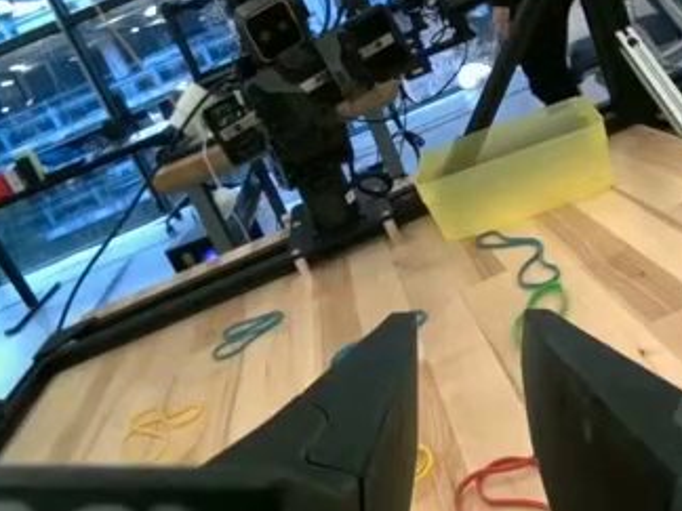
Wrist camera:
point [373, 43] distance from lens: 59.7 centimeters
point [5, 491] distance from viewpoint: 3.8 centimeters
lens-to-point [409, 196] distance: 77.7 centimeters
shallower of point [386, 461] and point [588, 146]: point [386, 461]
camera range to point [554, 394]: 8.7 centimeters
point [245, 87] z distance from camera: 57.8 centimeters
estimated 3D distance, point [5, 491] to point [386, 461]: 4.1 centimeters
